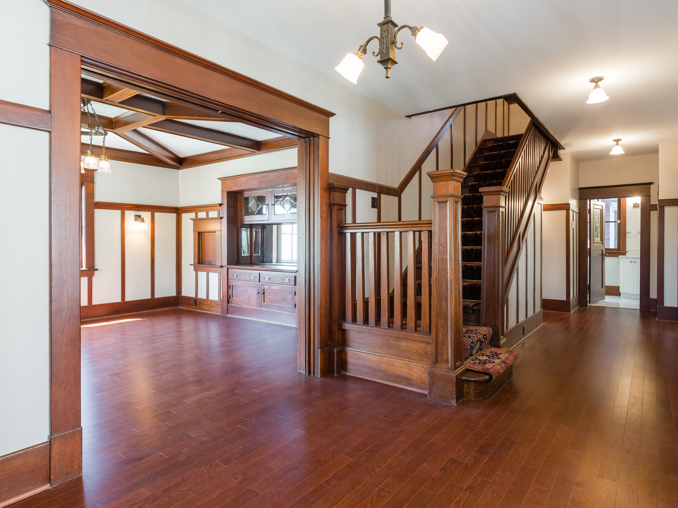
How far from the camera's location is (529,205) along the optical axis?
506cm

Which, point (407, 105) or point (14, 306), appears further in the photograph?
point (407, 105)

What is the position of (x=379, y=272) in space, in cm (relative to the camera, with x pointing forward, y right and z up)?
(413, 43, -19)

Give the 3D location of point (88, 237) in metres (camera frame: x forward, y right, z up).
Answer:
(6.81, -4.19, 0.27)

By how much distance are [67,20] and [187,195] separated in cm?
601

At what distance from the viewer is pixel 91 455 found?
93.4 inches

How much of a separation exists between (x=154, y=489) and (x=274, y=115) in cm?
270

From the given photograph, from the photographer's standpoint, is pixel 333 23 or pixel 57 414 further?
pixel 333 23

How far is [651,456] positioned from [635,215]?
9238mm

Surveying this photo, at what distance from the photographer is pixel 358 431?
2573 millimetres

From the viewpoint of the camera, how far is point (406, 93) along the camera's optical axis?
4.26 metres

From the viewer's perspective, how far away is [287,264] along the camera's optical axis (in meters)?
6.81

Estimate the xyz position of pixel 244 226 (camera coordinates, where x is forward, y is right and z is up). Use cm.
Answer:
(724, -171, 50)

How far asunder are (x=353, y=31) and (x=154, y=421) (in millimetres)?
3243

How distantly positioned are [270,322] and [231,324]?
0.61 meters

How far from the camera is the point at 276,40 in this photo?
3229mm

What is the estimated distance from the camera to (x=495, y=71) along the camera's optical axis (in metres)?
3.75

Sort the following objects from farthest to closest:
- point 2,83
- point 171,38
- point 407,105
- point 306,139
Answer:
1. point 407,105
2. point 306,139
3. point 171,38
4. point 2,83

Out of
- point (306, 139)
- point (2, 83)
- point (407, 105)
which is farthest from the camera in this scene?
point (407, 105)

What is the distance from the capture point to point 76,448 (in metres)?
2.17

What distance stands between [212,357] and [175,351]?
589 millimetres

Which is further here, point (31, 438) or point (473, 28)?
point (473, 28)

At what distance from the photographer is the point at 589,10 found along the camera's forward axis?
2.75m
